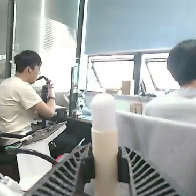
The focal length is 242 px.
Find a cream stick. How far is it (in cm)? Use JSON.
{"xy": [104, 144], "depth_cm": 12.5}
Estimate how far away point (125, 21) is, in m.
3.21
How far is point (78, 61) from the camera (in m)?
3.84
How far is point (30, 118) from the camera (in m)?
2.02
